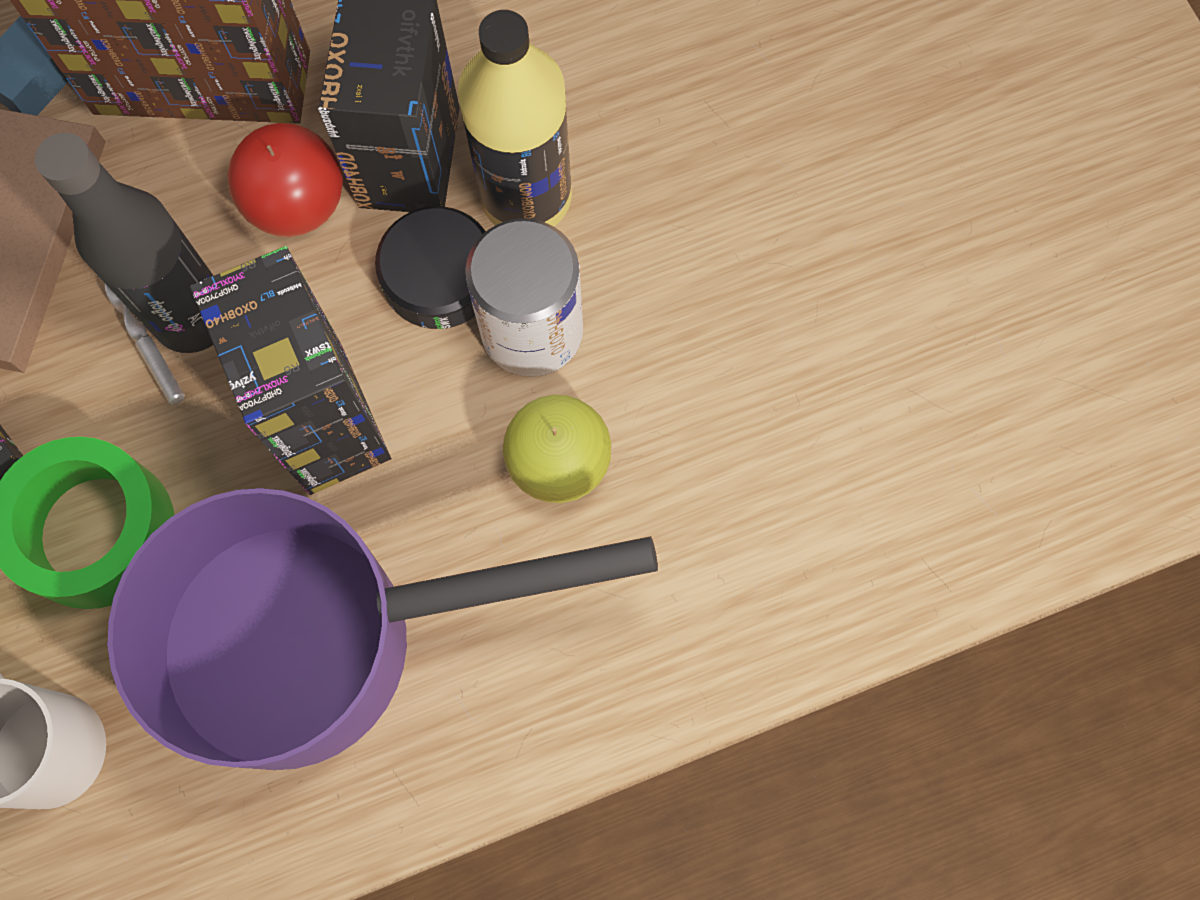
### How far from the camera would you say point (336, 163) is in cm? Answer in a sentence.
Along the camera's viewing axis, point (336, 163) is 92.7 cm out.

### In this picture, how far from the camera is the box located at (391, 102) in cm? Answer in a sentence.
The image puts the box located at (391, 102) at a depth of 83.5 cm.

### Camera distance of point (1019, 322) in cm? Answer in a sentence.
The distance from the camera to point (1019, 322) comes out to 93.6 cm.

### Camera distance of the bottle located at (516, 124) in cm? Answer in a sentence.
The image puts the bottle located at (516, 124) at a depth of 81.7 cm.

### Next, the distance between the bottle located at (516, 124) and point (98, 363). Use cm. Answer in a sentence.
The 3D distance between the bottle located at (516, 124) and point (98, 363) comes to 36.2 cm.

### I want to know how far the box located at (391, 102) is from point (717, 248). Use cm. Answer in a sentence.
The distance of the box located at (391, 102) from point (717, 248) is about 26.4 cm.

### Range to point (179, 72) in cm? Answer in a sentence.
Point (179, 72) sits 92.8 cm from the camera.

